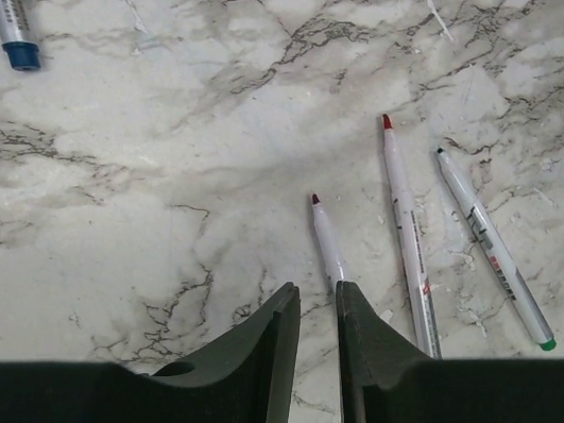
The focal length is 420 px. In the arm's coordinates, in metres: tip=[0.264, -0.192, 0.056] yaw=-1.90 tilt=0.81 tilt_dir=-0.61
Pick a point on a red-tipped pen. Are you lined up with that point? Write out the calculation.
Red-tipped pen: at (408, 244)
Spot straight below the gripper: (294, 269)
Gap right in the picture ≈ 0.052 m
Gap up in the picture ≈ 0.011 m
Picture right, in the arm's axes = (cos(yaw), sin(yaw)) = (cos(-1.90), sin(-1.90)) = (-0.323, -0.946)
Picture up, in the arm's axes = (-sin(yaw), cos(yaw)) = (0.946, -0.323)
Move = gap right * picture right + gap up * picture up = 0.052 * (-0.323, -0.946) + 0.011 * (0.946, -0.323) = (-0.006, -0.053) m
Target = tip + move = (0.264, -0.192) + (-0.006, -0.053) = (0.258, -0.245) m
Length of the move = sqrt((-0.006)^2 + (-0.053)^2) = 0.053 m
Lined up (within 0.02 m)? 0.053 >= 0.02, so no
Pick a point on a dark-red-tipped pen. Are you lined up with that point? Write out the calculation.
Dark-red-tipped pen: at (328, 239)
Spot straight below the gripper: (294, 269)
Gap right in the picture ≈ 0.015 m
Gap up in the picture ≈ 0.014 m
Picture right, in the arm's axes = (cos(yaw), sin(yaw)) = (cos(-1.90), sin(-1.90)) = (-0.323, -0.946)
Picture up, in the arm's axes = (-sin(yaw), cos(yaw)) = (0.946, -0.323)
Move = gap right * picture right + gap up * picture up = 0.015 * (-0.323, -0.946) + 0.014 * (0.946, -0.323) = (0.008, -0.019) m
Target = tip + move = (0.264, -0.192) + (0.008, -0.019) = (0.272, -0.211) m
Length of the move = sqrt(0.008^2 + (-0.019)^2) = 0.021 m
Lined up (within 0.02 m)? 0.021 >= 0.02, so no
